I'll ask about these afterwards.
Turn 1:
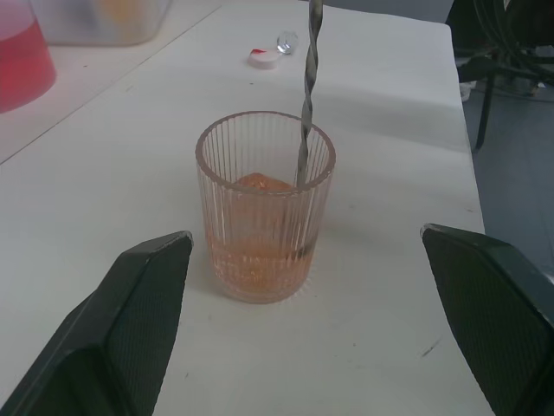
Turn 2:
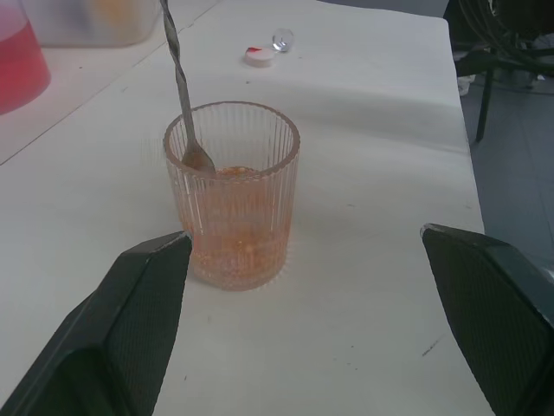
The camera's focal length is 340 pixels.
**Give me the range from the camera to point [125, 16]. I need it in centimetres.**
42.0

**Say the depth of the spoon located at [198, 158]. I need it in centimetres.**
18.2

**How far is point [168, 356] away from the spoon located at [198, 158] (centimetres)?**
11.9

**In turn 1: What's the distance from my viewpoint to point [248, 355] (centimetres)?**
18.9

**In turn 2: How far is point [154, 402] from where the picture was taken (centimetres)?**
7.4

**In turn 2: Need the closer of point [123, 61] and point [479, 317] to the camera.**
point [479, 317]

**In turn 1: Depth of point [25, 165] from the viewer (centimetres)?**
30.0

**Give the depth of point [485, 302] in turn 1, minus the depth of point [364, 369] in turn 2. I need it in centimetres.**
-11.3

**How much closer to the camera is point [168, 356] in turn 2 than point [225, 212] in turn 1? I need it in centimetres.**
8.6

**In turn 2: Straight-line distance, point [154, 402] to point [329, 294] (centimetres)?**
15.5

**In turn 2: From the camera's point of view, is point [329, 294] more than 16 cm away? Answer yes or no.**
yes

